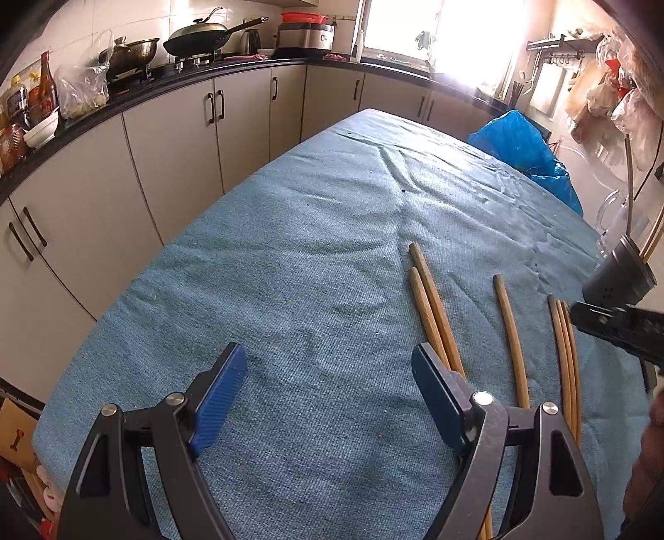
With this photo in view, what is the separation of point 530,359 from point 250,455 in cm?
19.5

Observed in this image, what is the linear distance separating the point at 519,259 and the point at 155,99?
3.042 ft

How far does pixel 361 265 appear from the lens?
0.562ft

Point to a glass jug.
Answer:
[613, 217]

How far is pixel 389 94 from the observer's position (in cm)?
110.7

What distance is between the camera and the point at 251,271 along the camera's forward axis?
154 millimetres

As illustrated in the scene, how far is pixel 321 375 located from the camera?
0.396 feet

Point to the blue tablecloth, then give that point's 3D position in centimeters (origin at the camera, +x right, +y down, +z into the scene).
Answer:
(289,258), at (-2.6, -1.3, 16.5)

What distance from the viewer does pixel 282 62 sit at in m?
0.92

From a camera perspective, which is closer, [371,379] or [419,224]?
[371,379]

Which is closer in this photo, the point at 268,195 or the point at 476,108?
the point at 268,195

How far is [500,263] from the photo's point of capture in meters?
0.20

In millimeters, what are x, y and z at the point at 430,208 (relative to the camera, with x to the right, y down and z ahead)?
(99, -69, 232)

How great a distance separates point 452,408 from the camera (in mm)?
70

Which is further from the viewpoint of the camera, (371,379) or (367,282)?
(367,282)

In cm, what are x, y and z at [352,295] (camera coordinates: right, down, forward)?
(1.4, 1.0, 15.5)

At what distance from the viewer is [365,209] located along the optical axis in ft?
0.69

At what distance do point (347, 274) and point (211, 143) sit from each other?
3.214 feet

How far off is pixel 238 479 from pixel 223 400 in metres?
0.04
